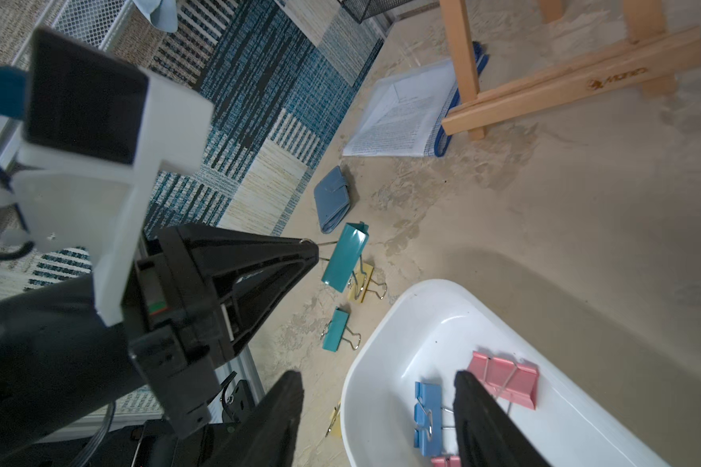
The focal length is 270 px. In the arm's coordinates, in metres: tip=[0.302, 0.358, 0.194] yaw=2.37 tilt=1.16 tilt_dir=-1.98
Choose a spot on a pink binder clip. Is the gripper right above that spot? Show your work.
Pink binder clip: at (510, 380)
Going straight down, the gripper lands at: (516, 405)
Offset right in the picture ≈ 0.001 m
Offset up in the picture ≈ 0.015 m
Picture right, in the arm's axes = (cos(yaw), sin(yaw)) = (cos(2.37), sin(2.37)) = (-0.717, 0.697)
Picture up, in the arm's axes = (-sin(yaw), cos(yaw)) = (-0.697, -0.717)
Move = offset right * picture right + offset up * picture up = 0.001 * (-0.717, 0.697) + 0.015 * (-0.697, -0.717) = (-0.011, -0.010) m
Target = tip + move = (0.302, 0.358) + (-0.011, -0.010) = (0.291, 0.348) m
Distance to move = sqrt((-0.011)^2 + (-0.010)^2) = 0.015 m
Lined up (within 0.02 m)? 0.015 < 0.02, so yes
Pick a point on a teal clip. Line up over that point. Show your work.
Teal clip: at (335, 328)
Going straight down, the gripper lands at: (516, 405)
Offset right in the picture ≈ -0.209 m
Offset up in the picture ≈ 0.086 m
Picture right, in the arm's axes = (cos(yaw), sin(yaw)) = (cos(2.37), sin(2.37)) = (-0.717, 0.697)
Picture up, in the arm's axes = (-sin(yaw), cos(yaw)) = (-0.697, -0.717)
Move = offset right * picture right + offset up * picture up = -0.209 * (-0.717, 0.697) + 0.086 * (-0.697, -0.717) = (0.090, -0.207) m
Target = tip + move = (0.302, 0.358) + (0.090, -0.207) = (0.392, 0.151) m
Distance to move = sqrt(0.090^2 + (-0.207)^2) = 0.226 m
Already lined up (within 0.02 m)? 0.226 >= 0.02, so no
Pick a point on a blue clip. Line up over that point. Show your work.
Blue clip: at (428, 414)
Going straight down, the gripper lands at: (516, 405)
Offset right in the picture ≈ -0.076 m
Offset up in the picture ≈ -0.007 m
Picture right, in the arm's axes = (cos(yaw), sin(yaw)) = (cos(2.37), sin(2.37)) = (-0.717, 0.697)
Picture up, in the arm's axes = (-sin(yaw), cos(yaw)) = (-0.697, -0.717)
Move = offset right * picture right + offset up * picture up = -0.076 * (-0.717, 0.697) + (-0.007) * (-0.697, -0.717) = (0.059, -0.048) m
Target = tip + move = (0.302, 0.358) + (0.059, -0.048) = (0.361, 0.310) m
Distance to move = sqrt(0.059^2 + (-0.048)^2) = 0.076 m
Already lined up (within 0.02 m)? 0.076 >= 0.02, so no
